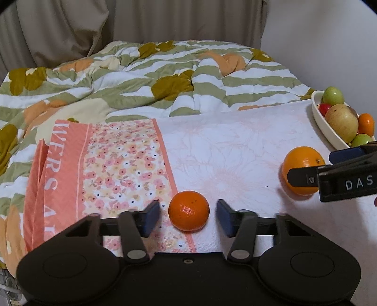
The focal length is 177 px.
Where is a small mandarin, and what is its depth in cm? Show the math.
Pixel: (189, 211)
Edges: (182, 232), (195, 191)
Size in pixels = √((195 − 182)² + (232 − 191)²) = 43 px
True size ≈ 3.8 cm
Distance from the camera = focal length × true size / size in pixels = 177 × 3.8 / 43 = 15.6 cm
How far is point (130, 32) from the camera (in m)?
0.897
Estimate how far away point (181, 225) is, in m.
0.146
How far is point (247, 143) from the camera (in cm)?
22.5
